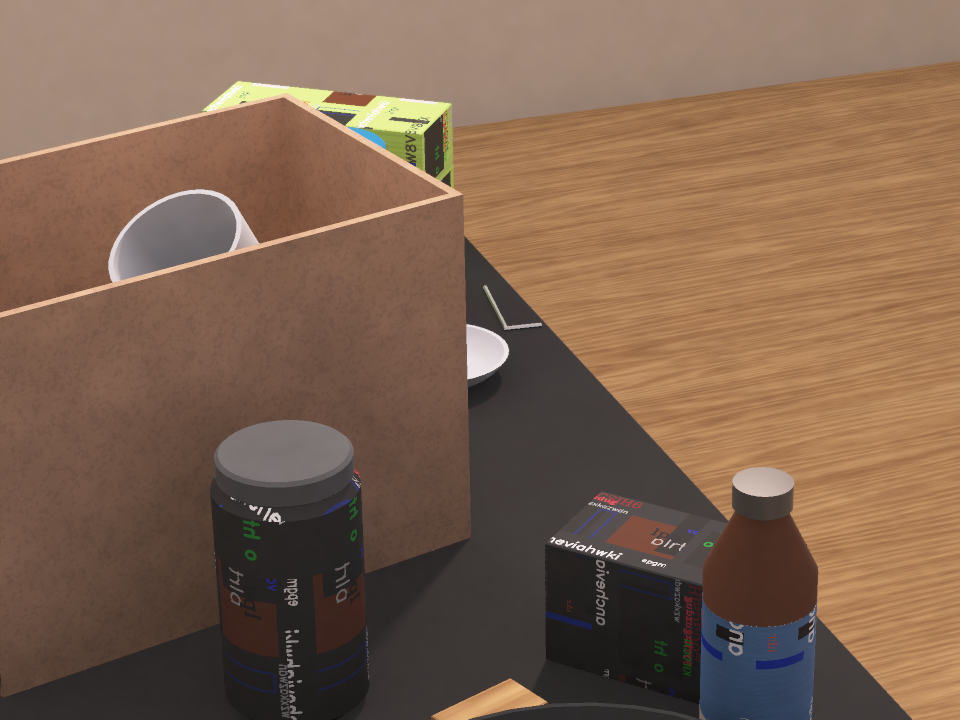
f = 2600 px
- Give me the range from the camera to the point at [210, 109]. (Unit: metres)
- Somewhere near 1.92 m.
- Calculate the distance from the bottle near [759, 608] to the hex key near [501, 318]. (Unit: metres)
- My estimate is 0.58 m.
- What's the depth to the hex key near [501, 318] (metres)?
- 1.81 m from the camera.
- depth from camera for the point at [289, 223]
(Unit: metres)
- I'd say 1.63 m.
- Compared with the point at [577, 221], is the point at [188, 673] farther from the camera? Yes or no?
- no
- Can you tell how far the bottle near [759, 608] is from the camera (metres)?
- The depth is 1.27 m.
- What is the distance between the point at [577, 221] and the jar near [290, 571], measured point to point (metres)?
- It comes to 2.52 m.
